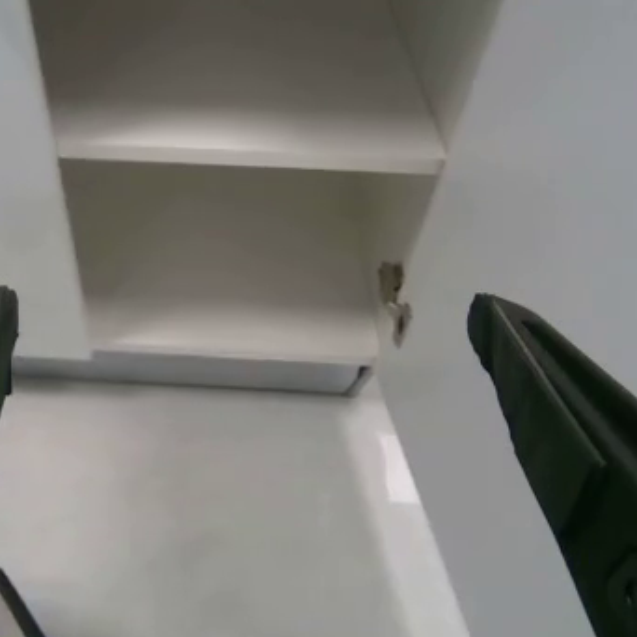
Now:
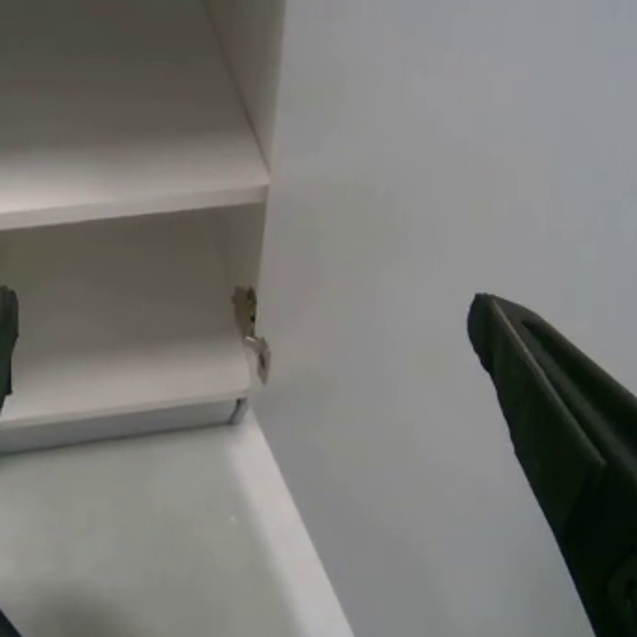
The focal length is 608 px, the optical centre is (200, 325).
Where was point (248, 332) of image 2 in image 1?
[390, 299]
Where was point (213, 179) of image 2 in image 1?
[394, 149]
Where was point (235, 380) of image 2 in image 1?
[364, 348]
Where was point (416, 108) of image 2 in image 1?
[620, 71]
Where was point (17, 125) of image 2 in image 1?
[228, 89]
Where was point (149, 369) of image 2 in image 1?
[287, 326]
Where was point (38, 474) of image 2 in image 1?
[169, 405]
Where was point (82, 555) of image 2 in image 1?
[201, 479]
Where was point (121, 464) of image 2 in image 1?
[243, 411]
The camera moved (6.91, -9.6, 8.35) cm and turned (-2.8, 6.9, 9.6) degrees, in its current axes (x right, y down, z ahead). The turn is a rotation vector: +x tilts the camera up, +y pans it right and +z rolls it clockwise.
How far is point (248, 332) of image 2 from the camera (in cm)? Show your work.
In image 1: (390, 299)
Lens distortion: small
Without the rotation = (390, 299) rotated by (2.8, -6.9, -9.6) degrees = (304, 246)
Disparity in y = 246 - 332 = -86 px
Pixels from centre = 246 - 325 = -79 px
Depth = (focal length * move down - pixels from centre * move ahead) / disparity = (608 * (-9.6) - (-79) * 8.35) / (-86) = (-5836.8 - (-659.65)) / (-86) = -5177.15 / (-86) = 60.2 cm
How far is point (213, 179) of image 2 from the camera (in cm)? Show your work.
In image 1: (394, 149)
Lens distortion: small
Without the rotation = (394, 149) rotated by (2.8, -6.9, -9.6) degrees = (285, 98)
Disparity in y = 98 - 179 = -81 px
Pixels from centre = 98 - 325 = -227 px
Depth = (focal length * move down - pixels from centre * move ahead) / disparity = (608 * (-9.6) - (-227) * 8.35) / (-81) = (-5836.8 - (-1895.45)) / (-81) = -3941.35 / (-81) = 48.7 cm
